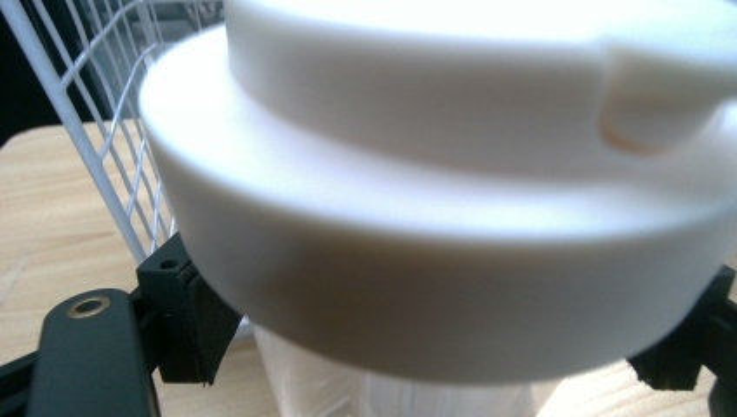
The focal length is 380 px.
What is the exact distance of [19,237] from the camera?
26.6 centimetres

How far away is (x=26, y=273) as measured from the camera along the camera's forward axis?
0.240 m

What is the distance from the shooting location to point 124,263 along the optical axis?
0.809 feet

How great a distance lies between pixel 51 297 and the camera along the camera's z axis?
0.225 metres

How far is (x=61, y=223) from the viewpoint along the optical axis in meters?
0.277

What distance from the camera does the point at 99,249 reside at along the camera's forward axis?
0.257m

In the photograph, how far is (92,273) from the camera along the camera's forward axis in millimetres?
240

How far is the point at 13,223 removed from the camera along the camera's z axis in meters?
0.277

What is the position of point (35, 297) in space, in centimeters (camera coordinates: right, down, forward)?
(-20.1, 5.4, 22.6)

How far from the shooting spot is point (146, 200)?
0.292m
